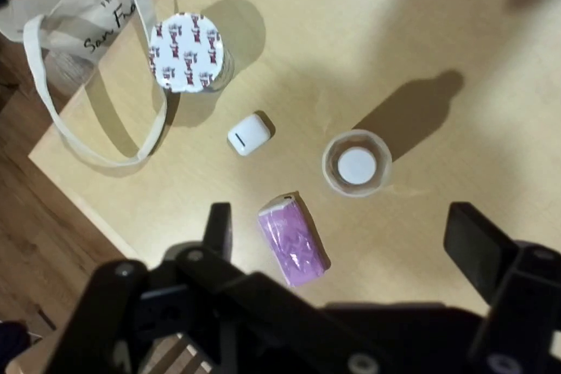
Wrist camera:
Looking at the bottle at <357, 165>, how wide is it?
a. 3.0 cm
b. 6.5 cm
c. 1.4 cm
b. 6.5 cm
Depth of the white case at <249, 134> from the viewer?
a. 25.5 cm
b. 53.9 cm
b. 53.9 cm
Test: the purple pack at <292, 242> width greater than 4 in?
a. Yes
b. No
b. No
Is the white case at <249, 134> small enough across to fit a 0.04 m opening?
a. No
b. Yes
a. No
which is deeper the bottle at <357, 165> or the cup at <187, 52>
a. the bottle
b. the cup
b. the cup
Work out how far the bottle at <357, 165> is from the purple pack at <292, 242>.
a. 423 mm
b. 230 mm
b. 230 mm
